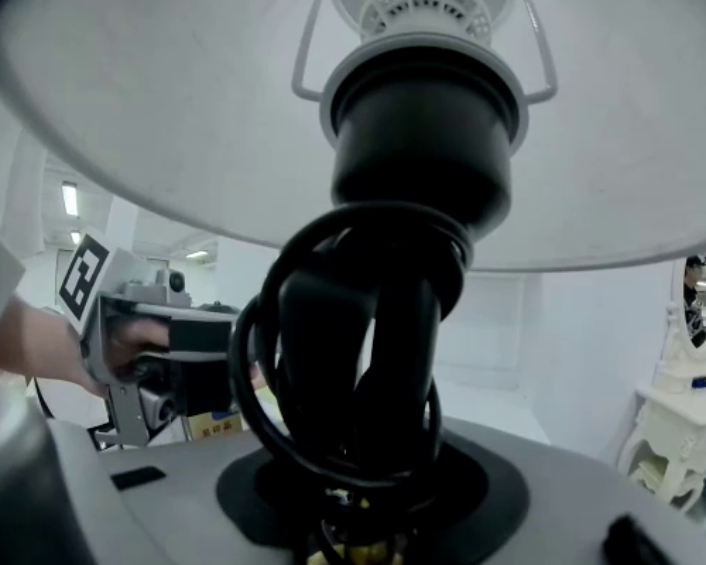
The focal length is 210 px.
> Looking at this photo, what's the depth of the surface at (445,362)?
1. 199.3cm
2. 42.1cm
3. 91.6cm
3.
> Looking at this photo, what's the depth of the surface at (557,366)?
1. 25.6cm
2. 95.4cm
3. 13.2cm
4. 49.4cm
4.
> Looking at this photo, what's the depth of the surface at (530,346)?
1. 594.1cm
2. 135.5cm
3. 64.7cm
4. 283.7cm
3.
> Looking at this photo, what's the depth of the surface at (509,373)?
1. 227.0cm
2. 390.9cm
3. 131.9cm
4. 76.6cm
4.
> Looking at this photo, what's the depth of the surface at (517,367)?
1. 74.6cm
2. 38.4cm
1.
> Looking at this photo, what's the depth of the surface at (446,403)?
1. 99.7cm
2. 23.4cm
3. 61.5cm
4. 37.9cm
3.
